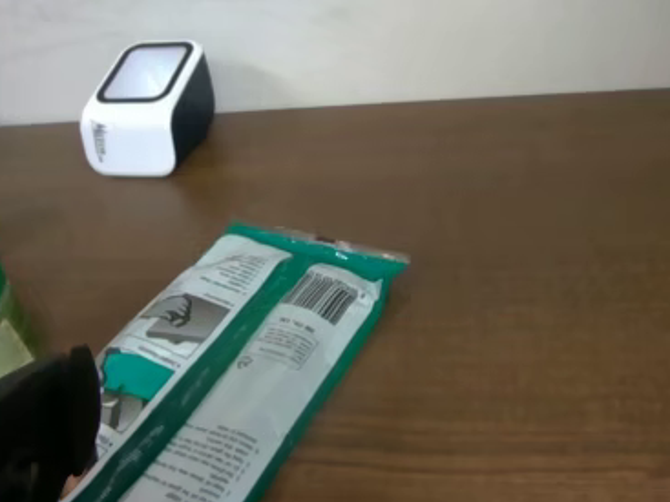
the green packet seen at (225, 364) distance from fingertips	9.5 inches.
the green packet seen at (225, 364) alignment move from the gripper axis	3.2 inches left and 5.9 inches down.
